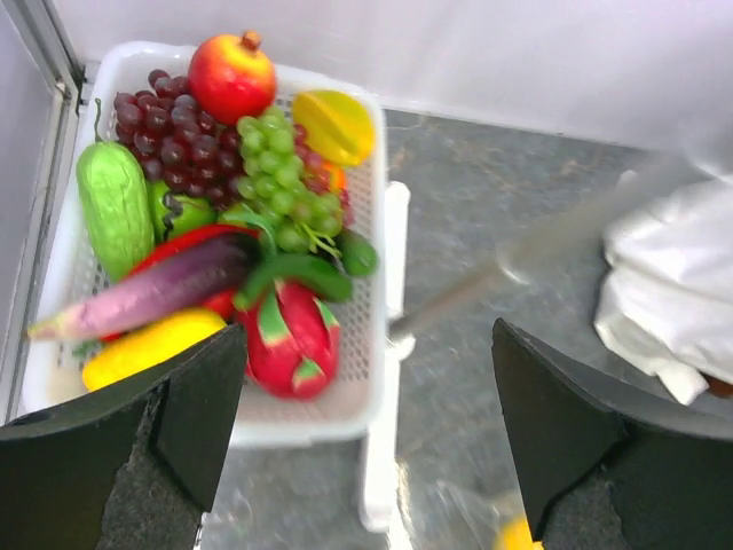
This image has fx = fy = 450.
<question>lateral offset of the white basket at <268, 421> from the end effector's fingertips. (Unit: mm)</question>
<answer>Left: 82 mm.</answer>
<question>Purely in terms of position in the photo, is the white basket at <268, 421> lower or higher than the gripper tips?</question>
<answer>Lower.</answer>
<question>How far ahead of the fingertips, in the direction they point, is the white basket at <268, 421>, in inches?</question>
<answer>2.3 in.</answer>
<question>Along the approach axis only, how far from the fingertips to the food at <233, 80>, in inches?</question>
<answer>11.1 in.</answer>
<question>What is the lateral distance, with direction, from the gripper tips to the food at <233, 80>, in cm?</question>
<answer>Left: 11.4 cm.</answer>
